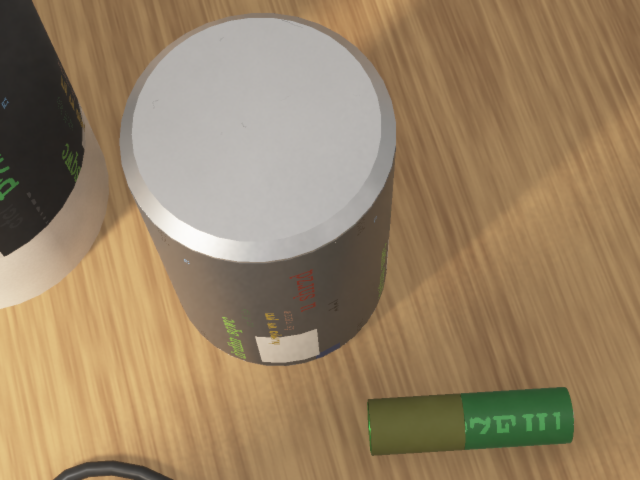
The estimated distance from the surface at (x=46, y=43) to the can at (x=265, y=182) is 8.7 cm.
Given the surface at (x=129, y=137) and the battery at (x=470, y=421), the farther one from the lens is the battery at (x=470, y=421).
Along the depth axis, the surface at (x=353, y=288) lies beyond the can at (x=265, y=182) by 4.6 cm.
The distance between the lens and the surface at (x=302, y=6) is 44.7 cm.
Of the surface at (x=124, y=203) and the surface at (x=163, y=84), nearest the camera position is the surface at (x=163, y=84).
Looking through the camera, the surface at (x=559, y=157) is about 42.1 cm away.
